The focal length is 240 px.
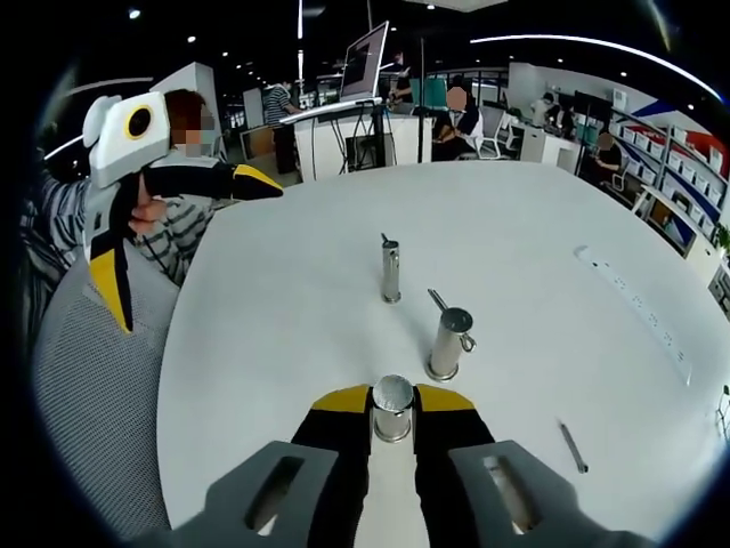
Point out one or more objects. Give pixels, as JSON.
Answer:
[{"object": "loose cotter", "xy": [573, 446]}]

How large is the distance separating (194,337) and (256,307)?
0.273ft

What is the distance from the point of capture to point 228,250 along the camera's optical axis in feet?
1.039

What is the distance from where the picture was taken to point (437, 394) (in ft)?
0.319

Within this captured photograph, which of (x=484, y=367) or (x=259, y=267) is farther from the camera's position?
(x=259, y=267)

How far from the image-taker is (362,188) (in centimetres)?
45.0

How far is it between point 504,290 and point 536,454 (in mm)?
170

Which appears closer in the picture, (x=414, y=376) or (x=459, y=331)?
(x=459, y=331)

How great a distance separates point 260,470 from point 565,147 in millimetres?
3954

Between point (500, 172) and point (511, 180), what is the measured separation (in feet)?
0.194

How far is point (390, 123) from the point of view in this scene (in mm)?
1681

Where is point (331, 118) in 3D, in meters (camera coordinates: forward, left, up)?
(0.582, 0.143, 0.471)

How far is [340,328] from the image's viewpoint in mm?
210

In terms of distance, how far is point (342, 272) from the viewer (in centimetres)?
26.6

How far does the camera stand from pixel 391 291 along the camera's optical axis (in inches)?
8.65

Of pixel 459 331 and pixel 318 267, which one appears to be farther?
pixel 318 267

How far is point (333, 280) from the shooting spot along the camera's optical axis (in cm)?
25.8

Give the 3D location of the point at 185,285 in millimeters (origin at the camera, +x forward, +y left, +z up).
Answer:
(261, 278, -9)
